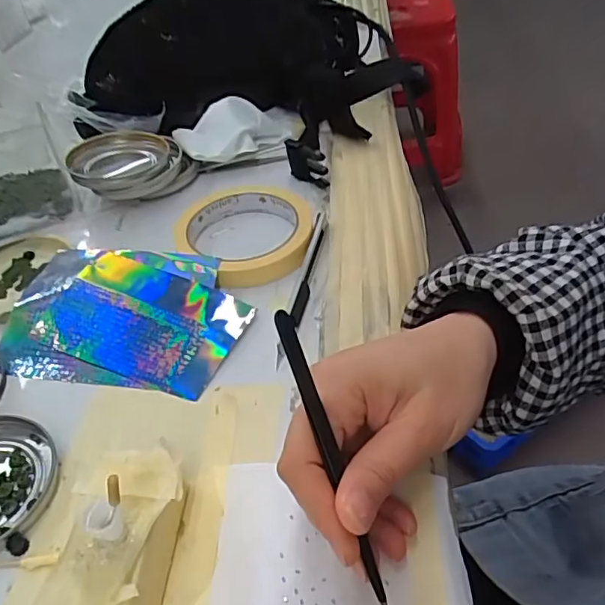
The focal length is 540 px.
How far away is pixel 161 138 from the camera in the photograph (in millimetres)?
477

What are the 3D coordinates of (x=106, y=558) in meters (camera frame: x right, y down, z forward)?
(-0.078, 0.102, 0.207)

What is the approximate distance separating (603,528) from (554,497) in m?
0.12

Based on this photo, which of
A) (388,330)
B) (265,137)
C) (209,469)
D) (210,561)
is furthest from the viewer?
(265,137)

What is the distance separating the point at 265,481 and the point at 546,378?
5.74 inches

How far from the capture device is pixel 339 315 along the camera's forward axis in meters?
0.34

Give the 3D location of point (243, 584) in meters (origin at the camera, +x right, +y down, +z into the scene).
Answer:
(-0.026, 0.123, 0.225)

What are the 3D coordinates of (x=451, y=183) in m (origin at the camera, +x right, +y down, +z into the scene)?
(0.534, -0.414, 1.989)

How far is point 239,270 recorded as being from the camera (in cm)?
36.2

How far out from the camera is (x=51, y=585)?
0.20m

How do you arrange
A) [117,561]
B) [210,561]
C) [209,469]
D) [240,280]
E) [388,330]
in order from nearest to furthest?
[117,561]
[210,561]
[209,469]
[388,330]
[240,280]

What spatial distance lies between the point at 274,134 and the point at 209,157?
3.00 inches

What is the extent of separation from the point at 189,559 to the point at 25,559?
0.253ft

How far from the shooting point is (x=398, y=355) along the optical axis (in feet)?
0.74

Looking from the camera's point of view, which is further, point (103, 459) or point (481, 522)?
point (481, 522)

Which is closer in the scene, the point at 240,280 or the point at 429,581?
the point at 429,581

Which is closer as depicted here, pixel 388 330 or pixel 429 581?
pixel 429 581

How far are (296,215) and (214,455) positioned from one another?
0.20m

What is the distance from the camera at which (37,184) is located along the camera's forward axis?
476 millimetres

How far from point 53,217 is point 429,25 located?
1547mm

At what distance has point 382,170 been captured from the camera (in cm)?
45.6

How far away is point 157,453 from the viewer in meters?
0.24

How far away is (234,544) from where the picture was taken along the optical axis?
23.8cm
